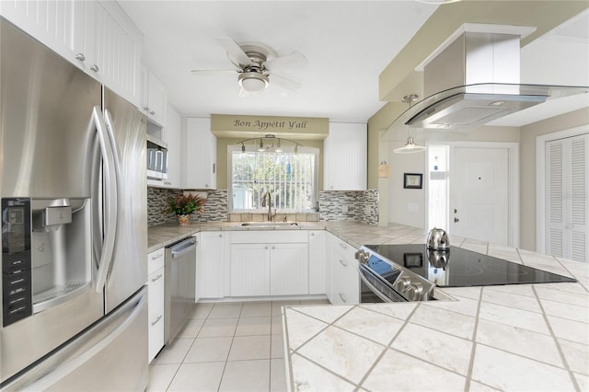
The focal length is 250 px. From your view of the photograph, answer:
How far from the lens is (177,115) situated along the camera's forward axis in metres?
2.96

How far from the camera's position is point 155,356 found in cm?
186

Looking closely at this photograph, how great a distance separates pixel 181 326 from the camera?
7.30 ft

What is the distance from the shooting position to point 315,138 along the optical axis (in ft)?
11.7

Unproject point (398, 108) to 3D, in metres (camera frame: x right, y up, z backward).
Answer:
(1.06, 0.89, -2.52)

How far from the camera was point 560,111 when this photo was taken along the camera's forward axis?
3043 millimetres

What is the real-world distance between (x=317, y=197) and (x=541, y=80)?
2.57 meters

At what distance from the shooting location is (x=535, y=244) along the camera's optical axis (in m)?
3.45

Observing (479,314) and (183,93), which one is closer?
(479,314)

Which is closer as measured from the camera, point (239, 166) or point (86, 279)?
point (86, 279)

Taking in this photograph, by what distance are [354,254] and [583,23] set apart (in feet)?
6.38

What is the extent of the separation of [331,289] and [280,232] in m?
0.85

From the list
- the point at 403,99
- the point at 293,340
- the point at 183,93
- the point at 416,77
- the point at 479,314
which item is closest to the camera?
the point at 293,340

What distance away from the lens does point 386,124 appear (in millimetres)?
2805

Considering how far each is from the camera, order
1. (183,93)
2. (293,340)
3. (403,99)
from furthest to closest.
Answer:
(183,93)
(403,99)
(293,340)

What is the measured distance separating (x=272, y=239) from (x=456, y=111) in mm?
2160

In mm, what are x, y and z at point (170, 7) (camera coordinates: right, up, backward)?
(-676, 1027, -1360)

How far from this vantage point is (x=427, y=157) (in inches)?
133

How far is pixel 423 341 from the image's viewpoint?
22.3 inches

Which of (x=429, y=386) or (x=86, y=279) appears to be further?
(x=86, y=279)

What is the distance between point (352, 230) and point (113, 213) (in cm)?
210

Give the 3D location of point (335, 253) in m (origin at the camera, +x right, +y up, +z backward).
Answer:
(0.43, -0.61, -2.63)

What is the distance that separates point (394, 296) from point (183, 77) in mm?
2297
